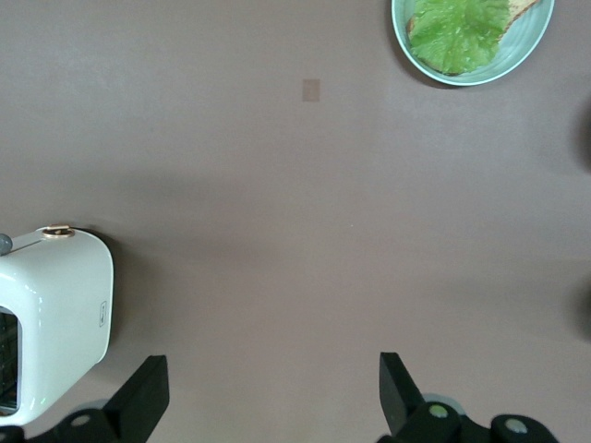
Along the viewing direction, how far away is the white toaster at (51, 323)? Around 43.7 cm
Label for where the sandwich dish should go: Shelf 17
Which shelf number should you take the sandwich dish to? Shelf 17
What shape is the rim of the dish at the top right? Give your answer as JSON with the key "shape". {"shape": "round"}
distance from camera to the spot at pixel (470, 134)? Around 49.9 cm
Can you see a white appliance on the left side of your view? Yes, there is a white appliance at the left edge.
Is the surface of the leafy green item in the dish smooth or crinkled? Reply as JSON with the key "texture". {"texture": "crinkled"}
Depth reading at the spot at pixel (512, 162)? Around 50.5 cm
